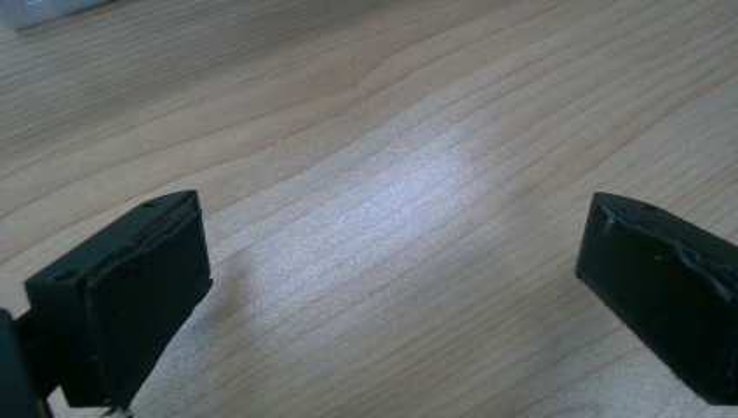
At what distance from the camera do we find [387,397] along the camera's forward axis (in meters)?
0.099

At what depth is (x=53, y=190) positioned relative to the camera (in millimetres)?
115

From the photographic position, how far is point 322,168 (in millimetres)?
123

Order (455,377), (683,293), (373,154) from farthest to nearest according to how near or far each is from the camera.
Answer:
(373,154) → (455,377) → (683,293)

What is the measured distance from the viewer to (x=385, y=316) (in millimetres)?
107

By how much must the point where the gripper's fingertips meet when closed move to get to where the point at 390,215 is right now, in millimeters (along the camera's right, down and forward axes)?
(-3, 0, 7)

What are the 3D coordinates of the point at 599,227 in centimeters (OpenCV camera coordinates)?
(4.8, 0.4, 7.9)

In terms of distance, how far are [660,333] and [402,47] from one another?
122mm

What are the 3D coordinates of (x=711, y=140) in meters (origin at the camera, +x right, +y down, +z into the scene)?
(0.126, -0.025, 0.138)

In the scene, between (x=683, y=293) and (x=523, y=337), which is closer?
(x=683, y=293)

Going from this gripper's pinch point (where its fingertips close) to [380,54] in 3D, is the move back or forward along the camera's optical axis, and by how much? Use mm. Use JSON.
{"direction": "forward", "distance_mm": 32}

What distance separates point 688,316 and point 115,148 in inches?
5.99

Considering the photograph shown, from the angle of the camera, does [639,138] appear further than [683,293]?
Yes

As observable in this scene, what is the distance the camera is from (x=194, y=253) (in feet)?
0.269

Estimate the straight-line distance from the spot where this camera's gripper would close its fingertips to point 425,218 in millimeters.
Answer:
11

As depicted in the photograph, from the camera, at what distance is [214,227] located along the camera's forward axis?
0.113m

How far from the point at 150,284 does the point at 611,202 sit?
0.092m

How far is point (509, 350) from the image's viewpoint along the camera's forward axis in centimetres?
10.5

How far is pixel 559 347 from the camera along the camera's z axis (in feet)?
0.349

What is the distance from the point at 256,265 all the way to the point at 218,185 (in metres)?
0.029

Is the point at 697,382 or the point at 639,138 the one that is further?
the point at 639,138

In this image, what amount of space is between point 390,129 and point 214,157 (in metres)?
0.059

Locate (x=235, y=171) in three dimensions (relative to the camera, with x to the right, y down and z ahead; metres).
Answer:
(-0.043, -0.012, 0.121)

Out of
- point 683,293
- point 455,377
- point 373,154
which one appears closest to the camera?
point 683,293

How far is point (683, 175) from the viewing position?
0.131 m

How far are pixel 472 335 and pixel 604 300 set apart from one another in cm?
3.7

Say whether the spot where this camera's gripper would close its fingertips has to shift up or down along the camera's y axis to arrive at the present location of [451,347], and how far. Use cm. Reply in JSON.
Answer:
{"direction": "down", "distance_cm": 3.6}
